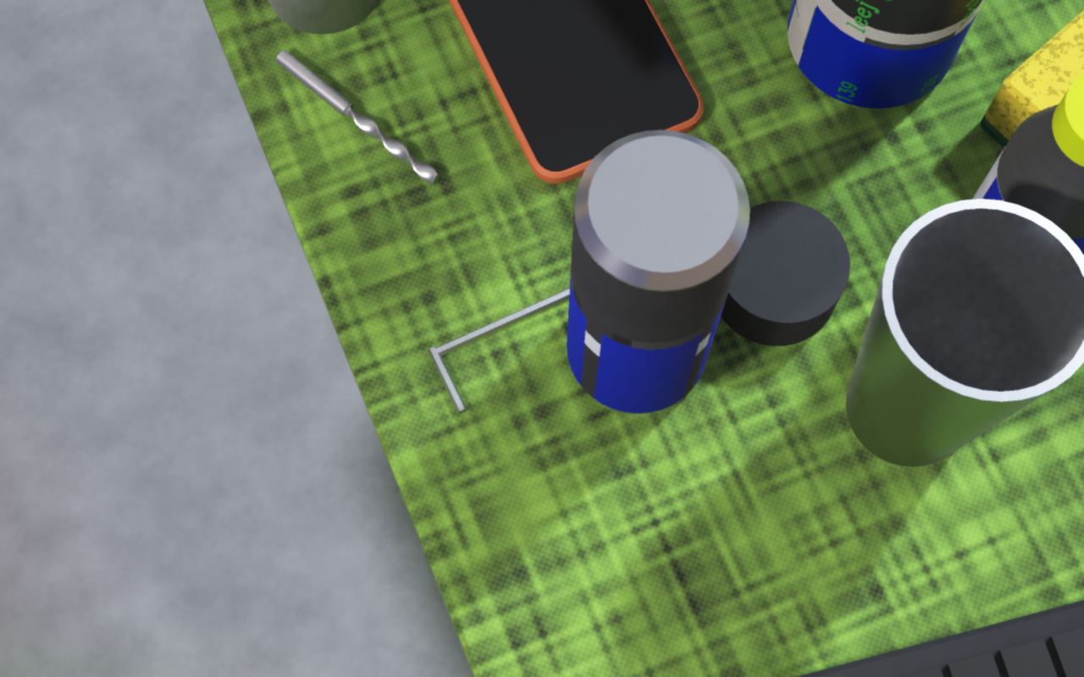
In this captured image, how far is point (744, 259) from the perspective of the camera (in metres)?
0.574

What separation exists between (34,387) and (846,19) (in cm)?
89.2

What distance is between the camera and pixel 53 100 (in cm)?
135.9

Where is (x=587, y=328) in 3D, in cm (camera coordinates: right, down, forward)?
(1.5, -0.3, 51.9)

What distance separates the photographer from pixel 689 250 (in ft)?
1.503

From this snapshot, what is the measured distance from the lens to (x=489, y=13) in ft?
2.066

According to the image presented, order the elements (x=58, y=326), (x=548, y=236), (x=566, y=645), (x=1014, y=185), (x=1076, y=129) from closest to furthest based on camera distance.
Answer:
(x=1076, y=129) → (x=1014, y=185) → (x=566, y=645) → (x=548, y=236) → (x=58, y=326)

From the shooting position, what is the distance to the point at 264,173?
1.336 metres

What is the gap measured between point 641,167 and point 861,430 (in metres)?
0.157

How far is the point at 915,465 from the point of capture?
0.570 meters

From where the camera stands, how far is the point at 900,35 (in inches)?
22.26

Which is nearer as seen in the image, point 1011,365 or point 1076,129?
point 1076,129

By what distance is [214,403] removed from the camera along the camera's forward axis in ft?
4.153

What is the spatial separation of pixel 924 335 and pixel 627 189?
0.163 metres

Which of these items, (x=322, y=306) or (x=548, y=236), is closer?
(x=548, y=236)

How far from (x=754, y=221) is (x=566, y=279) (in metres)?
0.076

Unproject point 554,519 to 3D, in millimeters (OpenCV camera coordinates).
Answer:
(4, 66, 567)
